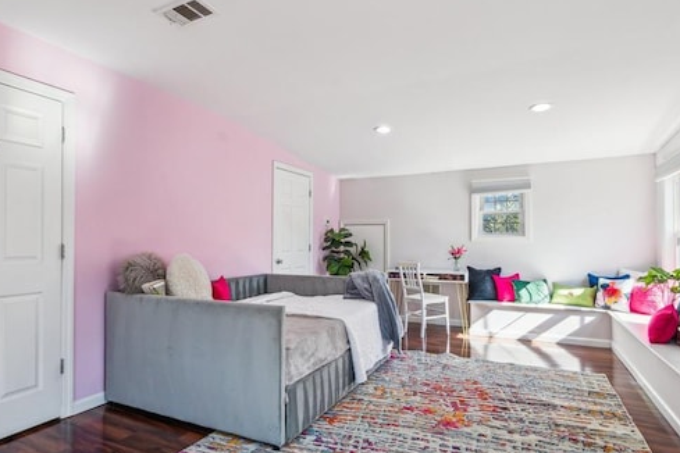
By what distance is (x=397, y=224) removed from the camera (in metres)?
5.97

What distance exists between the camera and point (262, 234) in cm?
440

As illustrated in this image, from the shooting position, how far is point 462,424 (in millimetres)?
2417

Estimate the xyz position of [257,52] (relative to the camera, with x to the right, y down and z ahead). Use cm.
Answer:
(-55, -114, 267)

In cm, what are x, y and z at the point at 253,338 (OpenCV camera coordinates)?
(-47, 60, 210)

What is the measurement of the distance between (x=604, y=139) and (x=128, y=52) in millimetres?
4440

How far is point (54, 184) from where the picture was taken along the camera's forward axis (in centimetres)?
239

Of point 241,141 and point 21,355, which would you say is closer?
point 21,355

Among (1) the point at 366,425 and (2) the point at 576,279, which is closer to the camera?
(1) the point at 366,425

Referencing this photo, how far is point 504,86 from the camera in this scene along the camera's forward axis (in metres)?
3.25

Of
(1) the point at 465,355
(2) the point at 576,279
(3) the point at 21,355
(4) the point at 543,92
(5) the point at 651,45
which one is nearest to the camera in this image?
(3) the point at 21,355

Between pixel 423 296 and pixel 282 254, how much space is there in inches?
67.1

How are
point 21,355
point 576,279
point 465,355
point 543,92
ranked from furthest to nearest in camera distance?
point 576,279, point 465,355, point 543,92, point 21,355

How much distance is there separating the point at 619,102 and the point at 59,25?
13.2 feet

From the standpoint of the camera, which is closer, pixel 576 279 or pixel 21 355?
pixel 21 355

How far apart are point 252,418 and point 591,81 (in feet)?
10.8

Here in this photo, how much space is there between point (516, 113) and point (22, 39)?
3.69 m

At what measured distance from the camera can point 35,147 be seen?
90.8 inches

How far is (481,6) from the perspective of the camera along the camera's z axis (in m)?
2.24

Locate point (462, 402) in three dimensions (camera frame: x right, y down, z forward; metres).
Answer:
(0.83, 1.21, 2.76)

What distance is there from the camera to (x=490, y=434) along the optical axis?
2.30 metres

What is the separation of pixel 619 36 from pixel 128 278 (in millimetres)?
3396

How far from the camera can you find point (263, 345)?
2.08 meters
